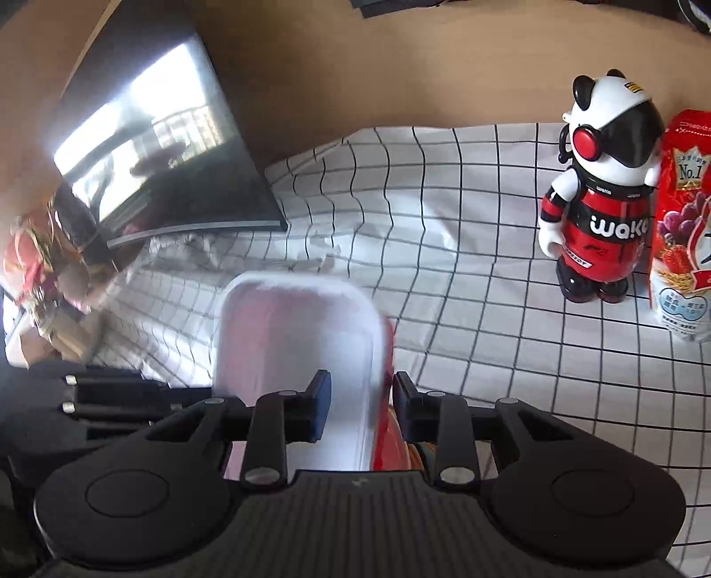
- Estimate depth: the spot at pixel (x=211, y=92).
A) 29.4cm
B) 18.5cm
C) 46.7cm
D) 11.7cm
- A
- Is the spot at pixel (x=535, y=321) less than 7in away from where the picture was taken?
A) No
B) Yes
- A
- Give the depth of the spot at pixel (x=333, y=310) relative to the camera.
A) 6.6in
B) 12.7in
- A
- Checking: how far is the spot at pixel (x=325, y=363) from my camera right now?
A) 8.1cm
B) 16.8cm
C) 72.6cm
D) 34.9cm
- B
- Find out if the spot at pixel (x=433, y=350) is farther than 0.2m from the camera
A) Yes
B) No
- A
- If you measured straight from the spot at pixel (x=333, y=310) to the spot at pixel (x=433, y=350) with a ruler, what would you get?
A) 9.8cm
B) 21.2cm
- B
